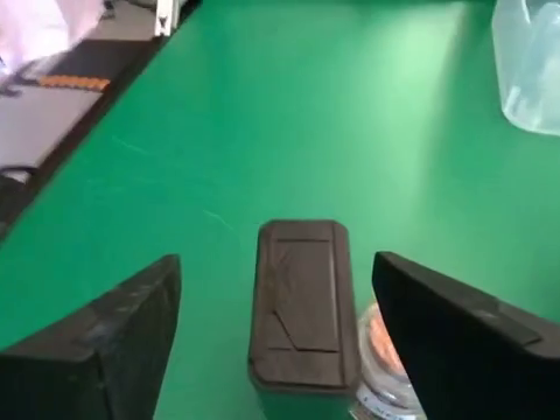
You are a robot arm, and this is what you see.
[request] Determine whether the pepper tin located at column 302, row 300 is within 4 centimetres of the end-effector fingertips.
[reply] Yep.
